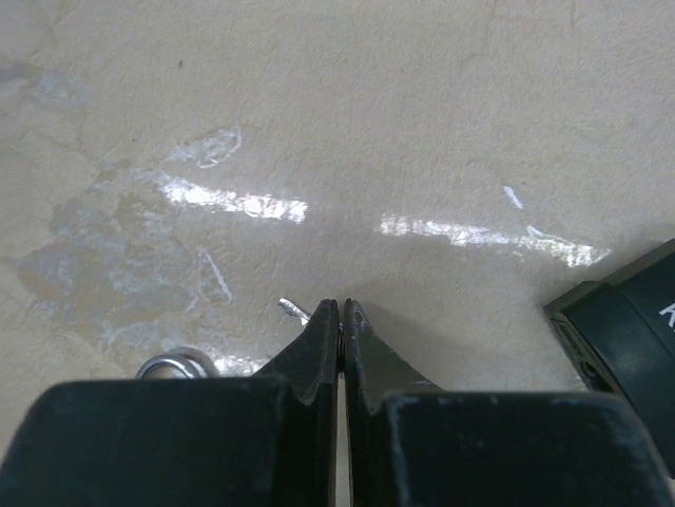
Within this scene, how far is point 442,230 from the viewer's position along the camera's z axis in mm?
151

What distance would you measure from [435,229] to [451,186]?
0.017 meters

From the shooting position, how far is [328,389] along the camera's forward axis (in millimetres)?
76

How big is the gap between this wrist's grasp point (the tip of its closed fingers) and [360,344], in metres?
0.049

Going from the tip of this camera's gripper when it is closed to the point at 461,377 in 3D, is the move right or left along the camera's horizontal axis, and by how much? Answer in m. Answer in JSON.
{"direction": "right", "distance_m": 0.043}

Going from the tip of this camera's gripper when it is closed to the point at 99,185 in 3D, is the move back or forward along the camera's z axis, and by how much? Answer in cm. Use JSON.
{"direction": "forward", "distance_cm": 2.2}

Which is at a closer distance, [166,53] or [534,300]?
[534,300]

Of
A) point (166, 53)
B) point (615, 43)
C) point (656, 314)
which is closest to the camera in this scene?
point (656, 314)

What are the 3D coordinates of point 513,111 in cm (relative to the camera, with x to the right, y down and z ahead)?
(6.0, -5.3, 14.7)

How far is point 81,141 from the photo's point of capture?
17.3 centimetres

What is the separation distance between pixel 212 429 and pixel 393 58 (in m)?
0.153

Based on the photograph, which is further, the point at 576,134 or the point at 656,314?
the point at 576,134

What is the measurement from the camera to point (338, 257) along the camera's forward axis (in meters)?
0.156

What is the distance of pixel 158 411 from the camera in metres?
0.032

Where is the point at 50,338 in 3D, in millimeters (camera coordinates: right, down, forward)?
(-126, 33, 175)

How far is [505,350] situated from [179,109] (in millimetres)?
156

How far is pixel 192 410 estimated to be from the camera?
0.106ft

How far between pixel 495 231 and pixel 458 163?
0.028 metres

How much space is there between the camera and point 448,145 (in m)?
0.150

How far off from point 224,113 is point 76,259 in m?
0.088

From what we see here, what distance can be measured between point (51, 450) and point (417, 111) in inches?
5.82

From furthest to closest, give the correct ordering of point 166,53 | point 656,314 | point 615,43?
1. point 166,53
2. point 615,43
3. point 656,314

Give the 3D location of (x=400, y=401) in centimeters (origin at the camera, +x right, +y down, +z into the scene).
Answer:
(0.4, 1.1, 3.3)

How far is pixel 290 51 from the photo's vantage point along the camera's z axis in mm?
160

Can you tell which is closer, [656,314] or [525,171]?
[656,314]

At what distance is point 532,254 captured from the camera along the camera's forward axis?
0.478ft

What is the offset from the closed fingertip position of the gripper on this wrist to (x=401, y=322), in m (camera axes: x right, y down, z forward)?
(0.022, 0.005, 0.003)
